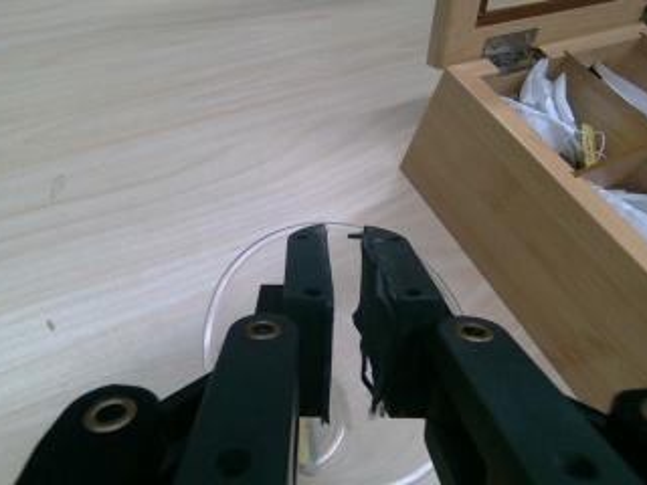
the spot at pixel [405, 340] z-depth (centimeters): 7.8
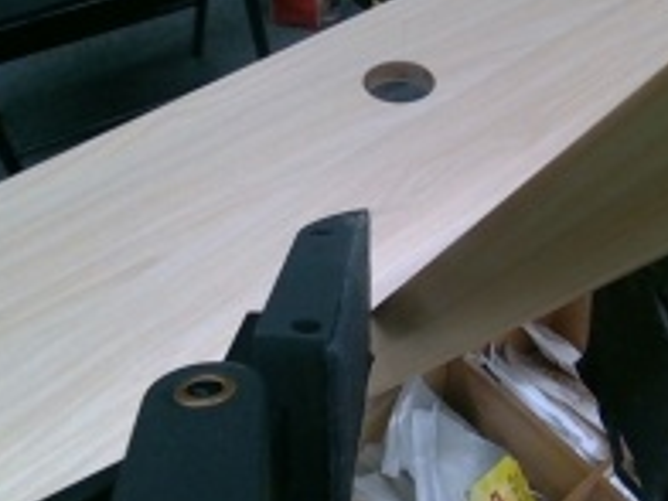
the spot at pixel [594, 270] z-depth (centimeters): 7.1
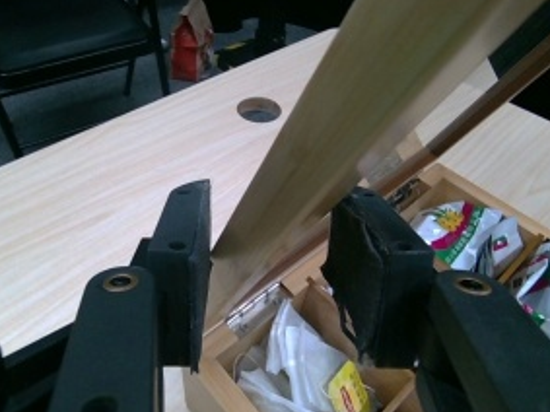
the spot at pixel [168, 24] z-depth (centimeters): 188.9
